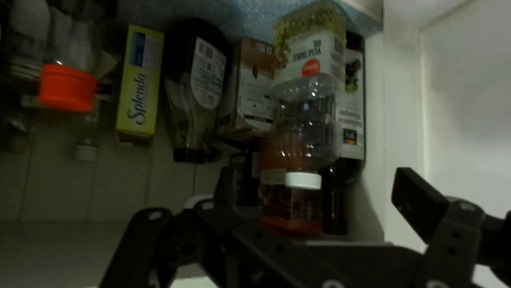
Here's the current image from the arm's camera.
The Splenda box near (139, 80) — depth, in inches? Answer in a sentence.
From the viewpoint of this photo, the Splenda box near (139, 80) is 15.5 inches away.
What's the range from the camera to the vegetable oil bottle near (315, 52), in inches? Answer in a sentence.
The vegetable oil bottle near (315, 52) has a depth from the camera of 12.4 inches.
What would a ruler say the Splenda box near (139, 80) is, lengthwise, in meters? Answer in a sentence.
The longest visible dimension of the Splenda box near (139, 80) is 0.163 meters.
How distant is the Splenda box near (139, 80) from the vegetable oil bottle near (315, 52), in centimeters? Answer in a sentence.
The 3D distance between the vegetable oil bottle near (315, 52) and the Splenda box near (139, 80) comes to 23.5 centimeters.
